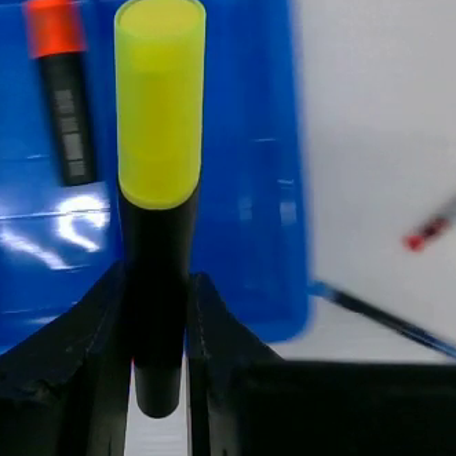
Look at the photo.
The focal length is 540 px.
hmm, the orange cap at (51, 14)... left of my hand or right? left
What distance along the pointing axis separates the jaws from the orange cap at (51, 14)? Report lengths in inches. 7.5
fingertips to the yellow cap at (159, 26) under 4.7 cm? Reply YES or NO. NO.
